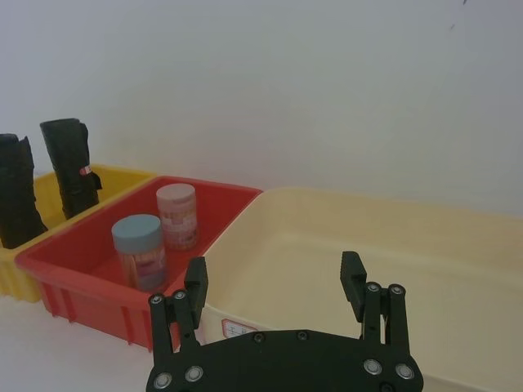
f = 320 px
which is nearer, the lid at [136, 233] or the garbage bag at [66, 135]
the lid
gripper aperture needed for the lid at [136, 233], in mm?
47 mm
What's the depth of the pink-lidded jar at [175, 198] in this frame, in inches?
15.7 in
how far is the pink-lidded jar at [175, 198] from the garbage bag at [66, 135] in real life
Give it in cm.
17.8 cm
